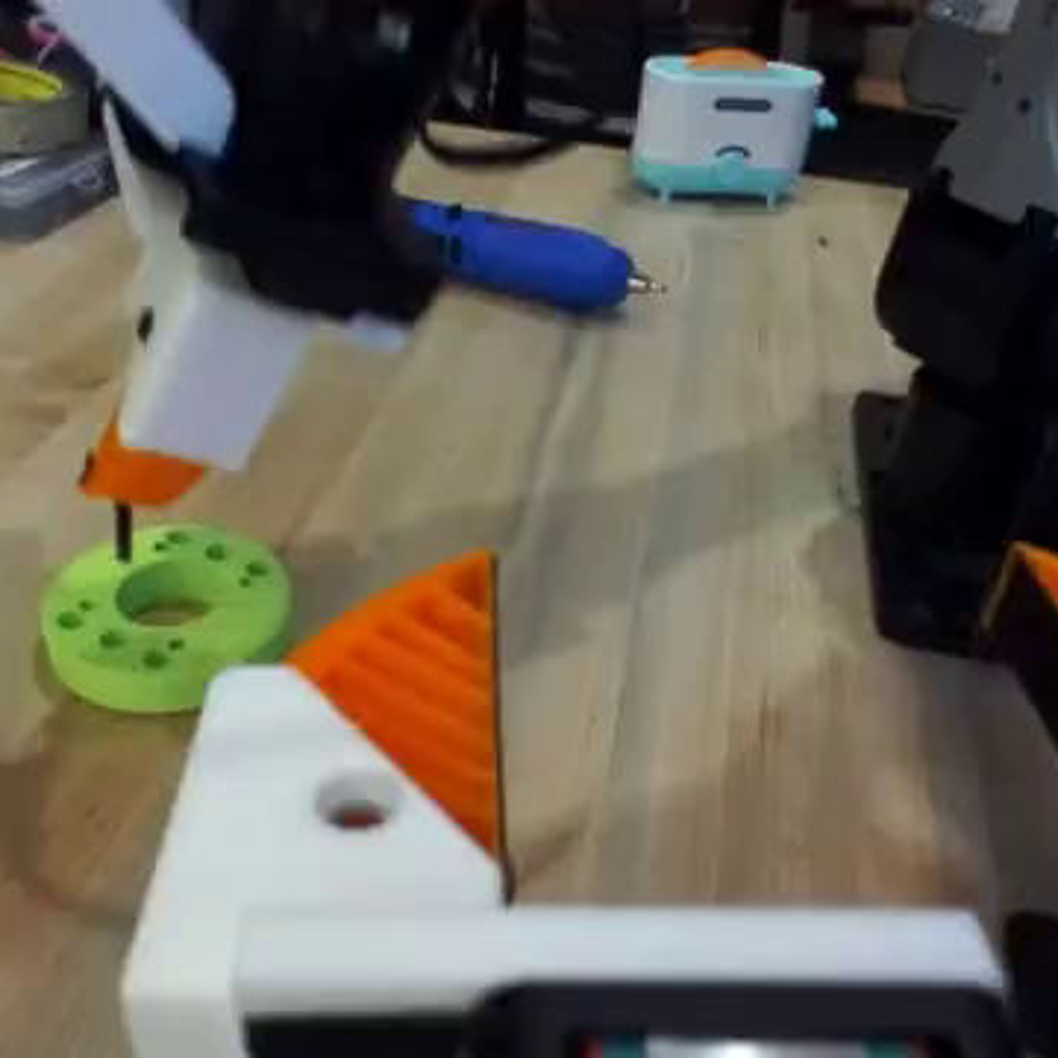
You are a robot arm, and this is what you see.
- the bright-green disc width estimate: 84 mm.
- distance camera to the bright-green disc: 407 mm.
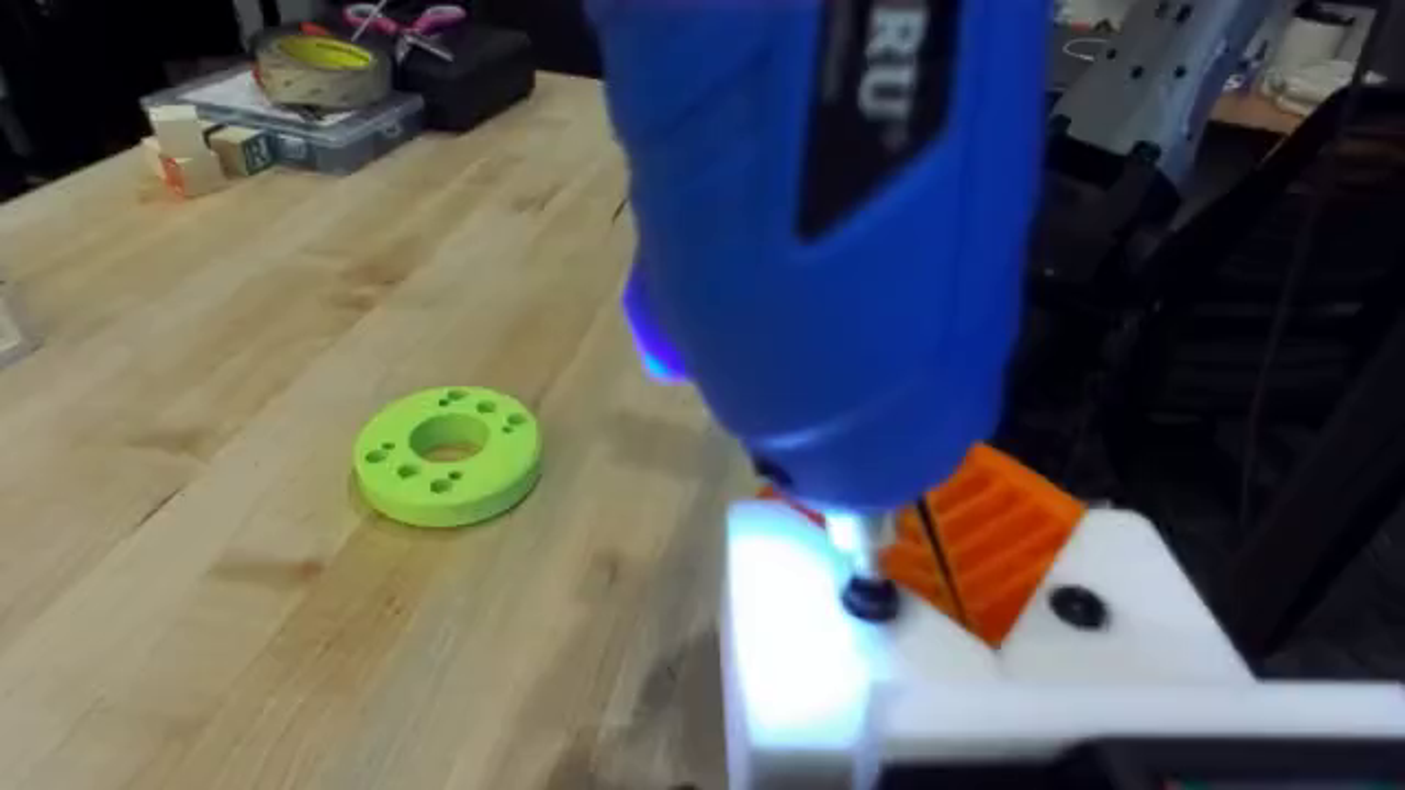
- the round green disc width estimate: 85 mm.
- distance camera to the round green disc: 400 mm.
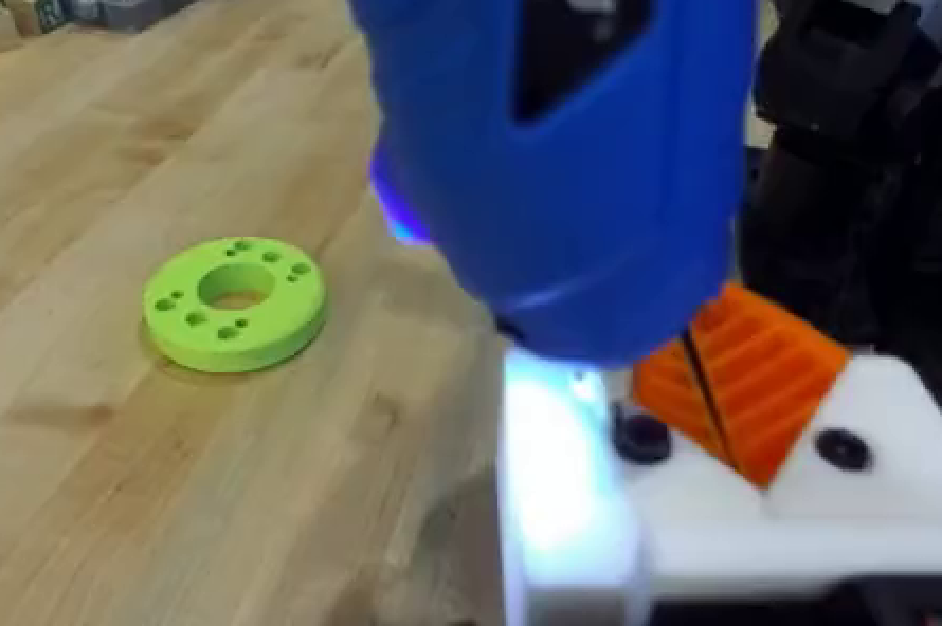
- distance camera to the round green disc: 406 mm.
